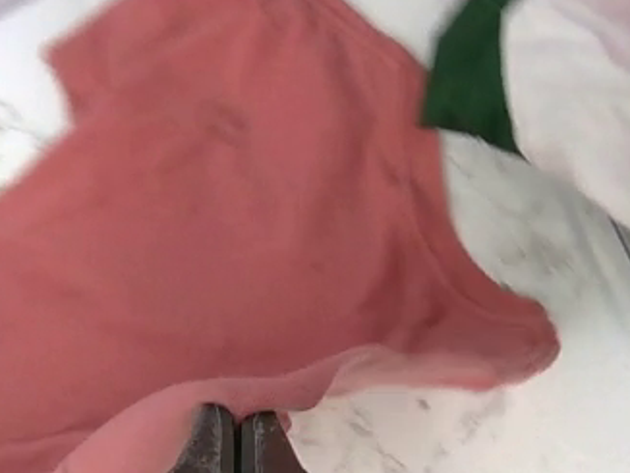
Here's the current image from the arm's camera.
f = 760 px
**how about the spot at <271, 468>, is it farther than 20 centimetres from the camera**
no

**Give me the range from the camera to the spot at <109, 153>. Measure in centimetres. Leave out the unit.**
54.0

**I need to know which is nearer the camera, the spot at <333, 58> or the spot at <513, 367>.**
spot at <513, 367>

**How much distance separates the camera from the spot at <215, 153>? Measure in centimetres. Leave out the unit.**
51.6

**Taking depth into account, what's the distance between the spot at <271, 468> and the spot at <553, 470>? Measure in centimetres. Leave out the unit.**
34.4

